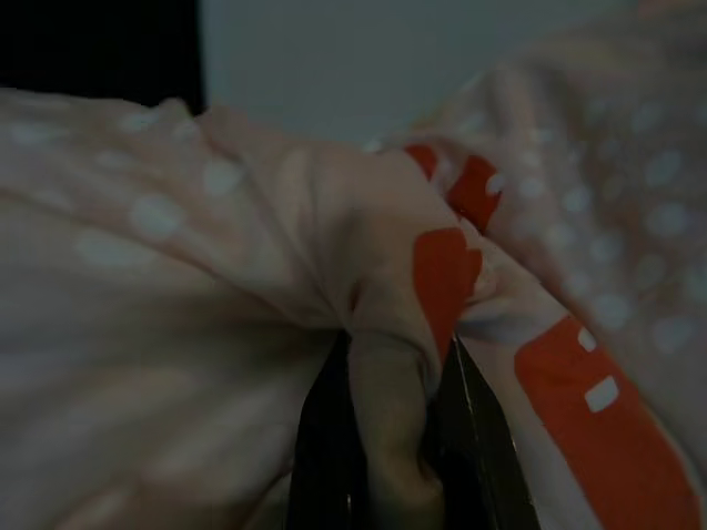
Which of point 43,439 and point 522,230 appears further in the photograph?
point 522,230

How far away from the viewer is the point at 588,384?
3.87 inches

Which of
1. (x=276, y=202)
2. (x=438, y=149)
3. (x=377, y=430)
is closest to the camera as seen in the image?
(x=377, y=430)

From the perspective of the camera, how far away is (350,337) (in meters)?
0.07

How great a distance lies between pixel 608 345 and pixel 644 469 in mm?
33

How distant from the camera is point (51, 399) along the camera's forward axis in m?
0.08

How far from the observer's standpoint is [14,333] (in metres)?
0.08

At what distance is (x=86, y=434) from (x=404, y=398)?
5.9 cm

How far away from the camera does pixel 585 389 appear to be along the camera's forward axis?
97 mm

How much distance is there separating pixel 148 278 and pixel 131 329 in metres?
0.01

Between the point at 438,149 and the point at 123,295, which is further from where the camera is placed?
the point at 438,149

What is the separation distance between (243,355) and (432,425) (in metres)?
0.04

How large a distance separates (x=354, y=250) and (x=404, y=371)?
0.02 metres

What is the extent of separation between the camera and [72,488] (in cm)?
8.0

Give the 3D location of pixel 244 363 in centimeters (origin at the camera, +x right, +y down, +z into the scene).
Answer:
(-2.2, 2.0, 9.3)

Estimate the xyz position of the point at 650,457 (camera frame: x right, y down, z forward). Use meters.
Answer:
(0.057, 0.037, 0.086)

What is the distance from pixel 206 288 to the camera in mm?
91

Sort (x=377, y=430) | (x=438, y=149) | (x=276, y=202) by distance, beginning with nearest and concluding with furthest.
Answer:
(x=377, y=430)
(x=276, y=202)
(x=438, y=149)

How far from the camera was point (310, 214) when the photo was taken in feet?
0.29

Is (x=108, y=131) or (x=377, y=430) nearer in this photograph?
(x=377, y=430)

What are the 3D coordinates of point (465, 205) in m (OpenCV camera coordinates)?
(0.031, -0.016, 0.123)

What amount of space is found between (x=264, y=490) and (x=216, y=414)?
1.8 cm

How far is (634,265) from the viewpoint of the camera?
0.381 ft
